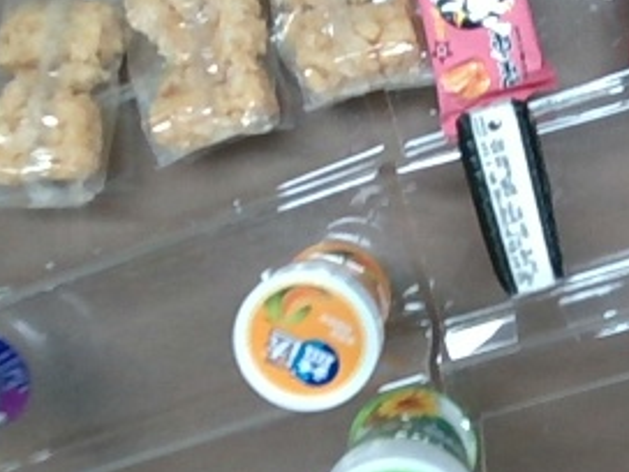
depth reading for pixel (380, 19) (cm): 43.5
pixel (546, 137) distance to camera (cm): 47.6
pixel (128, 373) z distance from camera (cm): 52.8
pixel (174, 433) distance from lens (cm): 52.7
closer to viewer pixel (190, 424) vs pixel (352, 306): pixel (352, 306)
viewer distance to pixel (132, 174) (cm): 51.4
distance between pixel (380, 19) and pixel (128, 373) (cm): 24.7
